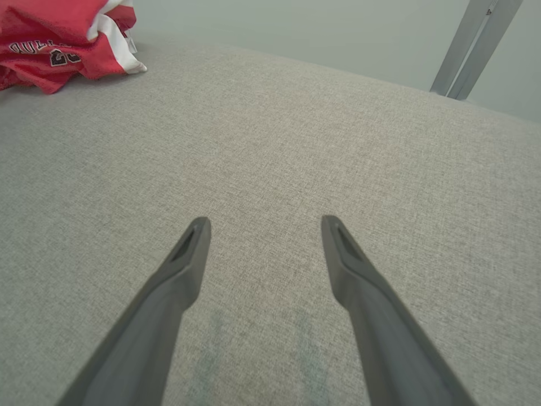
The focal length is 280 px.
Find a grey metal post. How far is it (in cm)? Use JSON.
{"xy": [466, 42], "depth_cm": 49.7}
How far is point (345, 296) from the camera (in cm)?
8.2
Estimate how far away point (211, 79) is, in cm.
32.9
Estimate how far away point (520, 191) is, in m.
0.21
